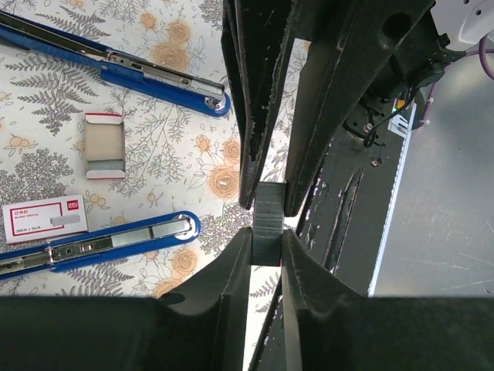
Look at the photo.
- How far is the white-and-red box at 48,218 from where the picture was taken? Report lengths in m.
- 0.326 m from the camera.
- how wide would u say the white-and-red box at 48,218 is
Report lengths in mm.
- Something like 37 mm.
